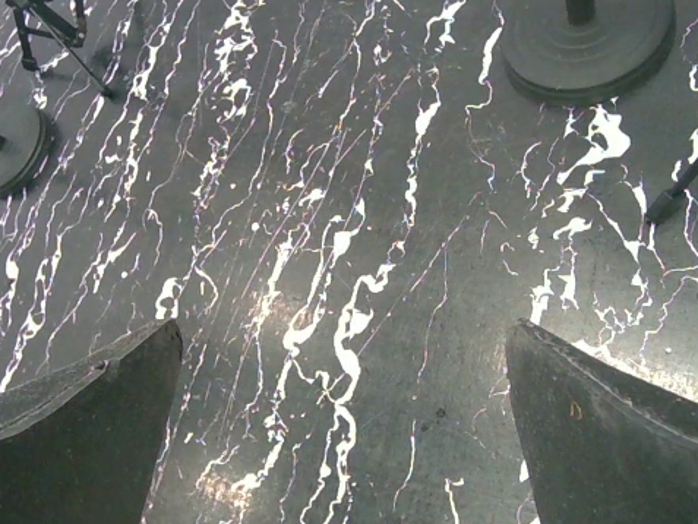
How far back from the lens is the surface at (97, 501) (centimeters)?
10 cm
How far back from the lens is the surface at (653, 251) (centimeters)?
33 cm
How far back from the lens is the surface at (641, 136) (centimeters)?
35 cm
How far back from the lens is the surface at (126, 431) (centimeters)?
11 cm
How far back from the lens is the surface at (498, 274) (centimeters)?
36 cm
